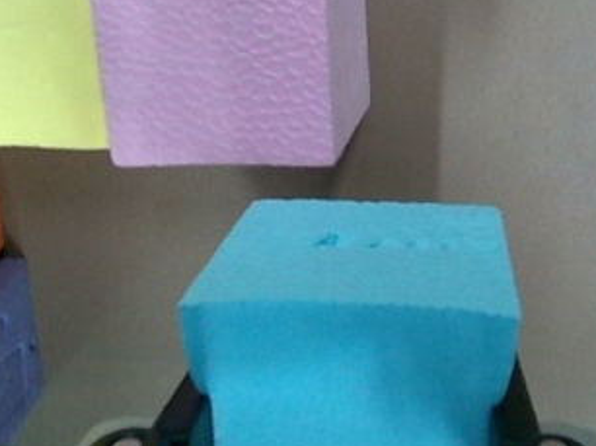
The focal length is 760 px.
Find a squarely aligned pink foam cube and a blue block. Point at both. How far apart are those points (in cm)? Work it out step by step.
Squarely aligned pink foam cube: at (230, 26), depth ≈ 18.1 cm
Blue block: at (351, 328), depth ≈ 12.9 cm
Difference across the image ≈ 6.7 cm
Depth difference = 18.1 − 12.9 = 5.2 cm
Distance = √(difference across the image² + depth difference²) = √(6.7² + 5.2²) = 8.5 cm
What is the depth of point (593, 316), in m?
0.267
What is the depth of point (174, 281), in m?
0.275
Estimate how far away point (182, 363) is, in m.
0.285
